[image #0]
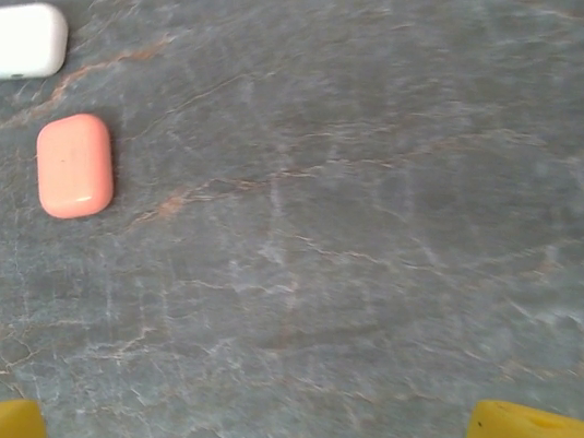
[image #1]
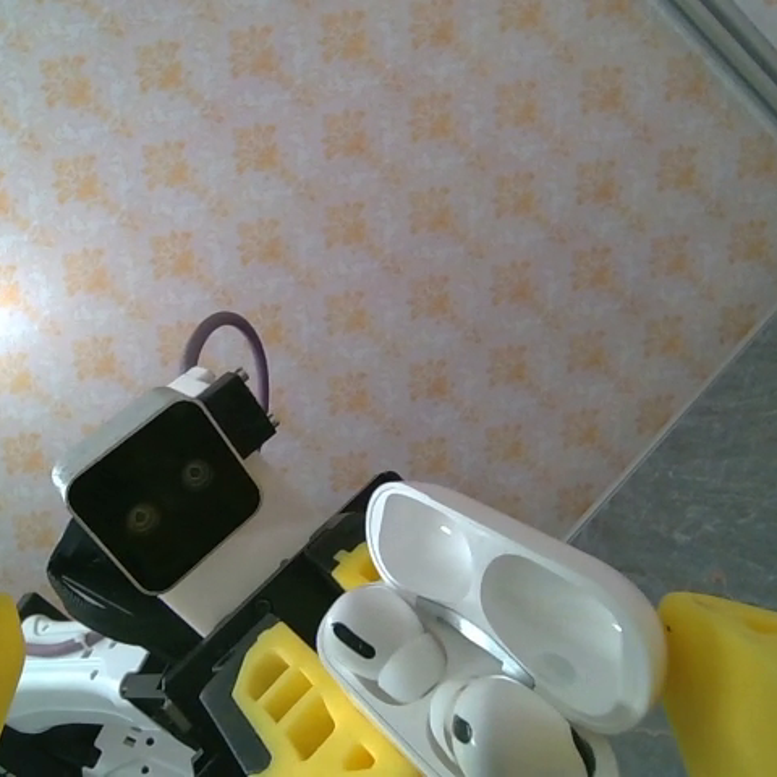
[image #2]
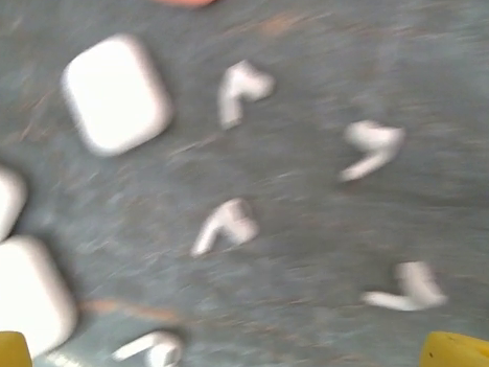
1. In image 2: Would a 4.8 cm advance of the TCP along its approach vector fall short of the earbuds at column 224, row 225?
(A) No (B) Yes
(B) Yes
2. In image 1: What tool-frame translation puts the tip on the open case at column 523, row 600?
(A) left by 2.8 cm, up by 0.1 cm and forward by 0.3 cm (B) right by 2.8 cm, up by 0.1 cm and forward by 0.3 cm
(B) right by 2.8 cm, up by 0.1 cm and forward by 0.3 cm
